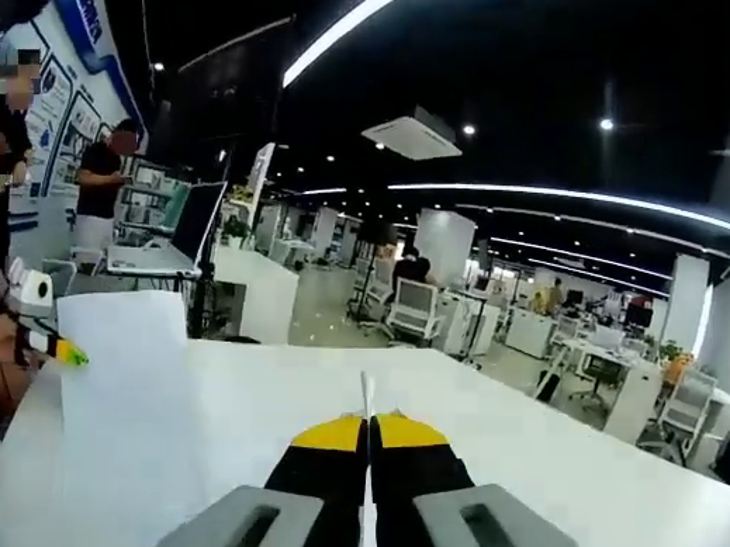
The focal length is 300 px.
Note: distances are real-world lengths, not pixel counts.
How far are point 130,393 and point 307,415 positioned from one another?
0.669ft

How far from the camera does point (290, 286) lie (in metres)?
0.604

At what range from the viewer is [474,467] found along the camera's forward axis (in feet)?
0.617

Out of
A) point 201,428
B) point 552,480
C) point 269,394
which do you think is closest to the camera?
point 552,480

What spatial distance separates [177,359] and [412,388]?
0.289 m

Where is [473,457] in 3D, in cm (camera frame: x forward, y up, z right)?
(19.9, -15.2, 9.0)

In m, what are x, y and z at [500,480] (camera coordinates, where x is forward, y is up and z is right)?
(0.172, -0.161, 0.106)

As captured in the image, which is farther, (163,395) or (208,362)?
(208,362)

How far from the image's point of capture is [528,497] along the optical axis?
0.149 m

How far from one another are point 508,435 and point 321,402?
18.4cm

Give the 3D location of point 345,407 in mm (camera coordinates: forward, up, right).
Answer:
(266, -129, -19)

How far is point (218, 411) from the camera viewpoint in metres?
0.236

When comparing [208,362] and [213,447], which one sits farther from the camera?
[208,362]

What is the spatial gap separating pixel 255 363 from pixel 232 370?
0.030 meters

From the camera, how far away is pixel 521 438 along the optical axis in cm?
21.4

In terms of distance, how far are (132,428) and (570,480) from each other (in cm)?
38.9

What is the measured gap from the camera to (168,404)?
0.228 metres

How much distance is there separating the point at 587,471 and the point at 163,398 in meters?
0.410

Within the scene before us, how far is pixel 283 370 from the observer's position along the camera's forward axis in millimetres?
317

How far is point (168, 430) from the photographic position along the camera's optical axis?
0.194 metres

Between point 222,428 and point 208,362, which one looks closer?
point 222,428

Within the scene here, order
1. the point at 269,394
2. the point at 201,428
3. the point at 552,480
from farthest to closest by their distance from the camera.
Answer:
the point at 269,394 → the point at 201,428 → the point at 552,480

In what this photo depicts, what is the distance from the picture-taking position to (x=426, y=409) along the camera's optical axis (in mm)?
263
